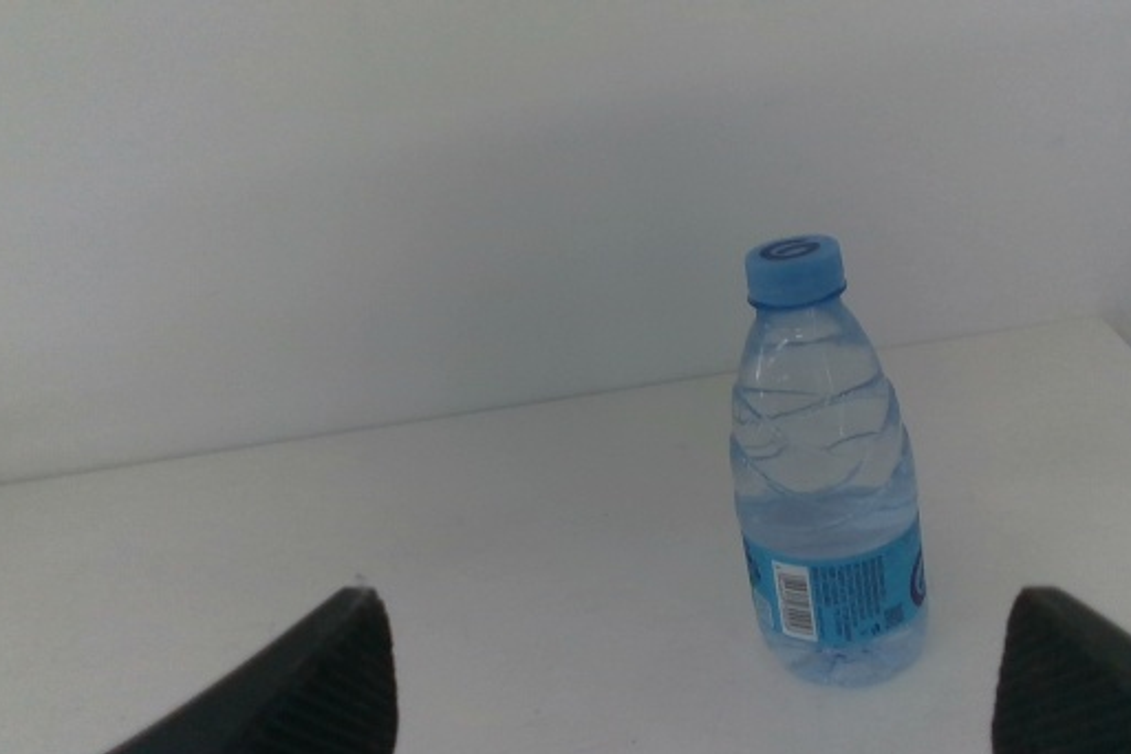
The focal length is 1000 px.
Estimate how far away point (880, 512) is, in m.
0.338
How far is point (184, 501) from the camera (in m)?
0.596
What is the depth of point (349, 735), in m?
0.103
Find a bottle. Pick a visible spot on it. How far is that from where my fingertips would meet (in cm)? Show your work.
Where the fingertips would meet: pixel (699, 661), depth ≈ 11.9 cm
Bottle: pixel (823, 455), depth ≈ 33.1 cm
Forward = object depth - fingertip depth = 33.1 - 11.9 = 21.2 cm
Right of the fingertips ≈ 5.3 cm
Down from the fingertips ≈ -1.2 cm
Total distance = √(forward² + right² + down²) = √(21.2² + 5.3² + (-1.2)²) = 21.9 cm
